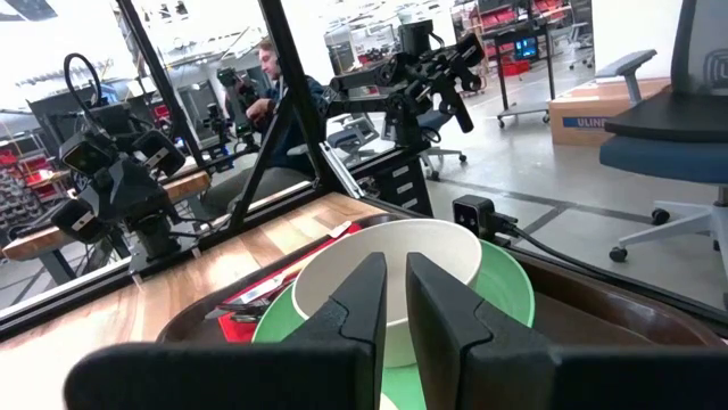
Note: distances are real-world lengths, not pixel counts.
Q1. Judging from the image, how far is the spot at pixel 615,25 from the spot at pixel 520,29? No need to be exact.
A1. 1.5 meters

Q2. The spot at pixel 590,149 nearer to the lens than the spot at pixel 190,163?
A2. No

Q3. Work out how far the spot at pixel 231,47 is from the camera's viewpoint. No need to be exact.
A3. 4.8 meters

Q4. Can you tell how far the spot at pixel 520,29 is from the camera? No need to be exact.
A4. 4.5 meters

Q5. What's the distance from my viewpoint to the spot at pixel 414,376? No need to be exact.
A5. 0.3 meters

